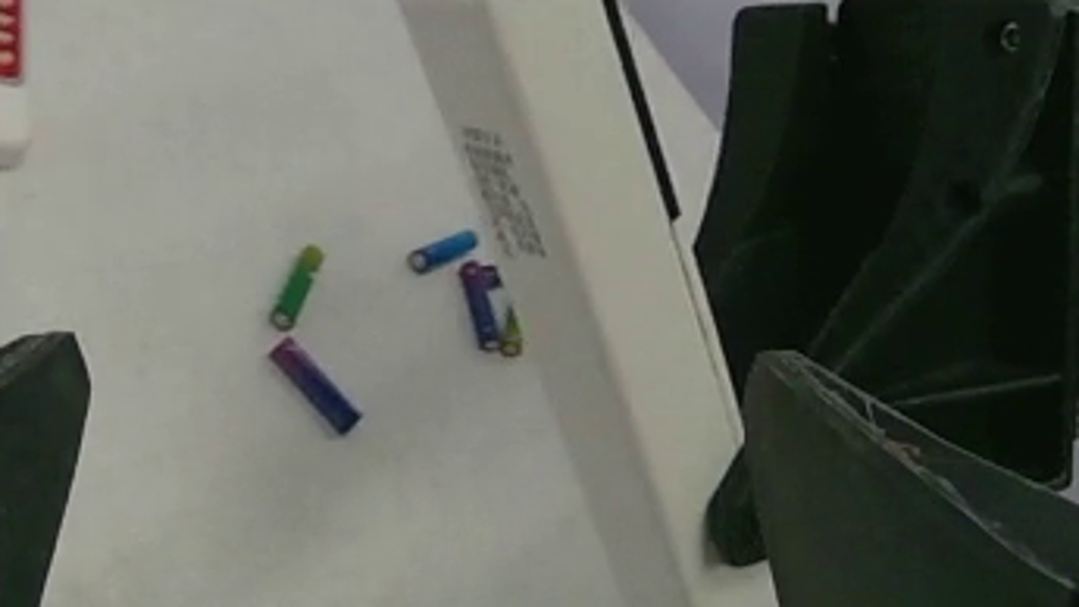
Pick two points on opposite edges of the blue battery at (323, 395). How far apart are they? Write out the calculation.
True span ≈ 4.2 cm
Edge pixels: (277, 345), (351, 425)
Span in pixels = sqrt((351 - 277)^2 + (425 - 345)^2) = 109 px
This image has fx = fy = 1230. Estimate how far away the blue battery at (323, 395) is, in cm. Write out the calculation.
Distance = focal length * true span / span in pixels = 1230 * 4.2 / 109 = 47.4 cm
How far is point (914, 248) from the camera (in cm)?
23.5
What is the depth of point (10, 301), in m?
0.410
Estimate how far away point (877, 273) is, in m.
0.236
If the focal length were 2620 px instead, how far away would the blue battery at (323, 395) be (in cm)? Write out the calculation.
Distance = focal length * true span / span in pixels = 2620 * 4.2 / 109 = 101.0 cm
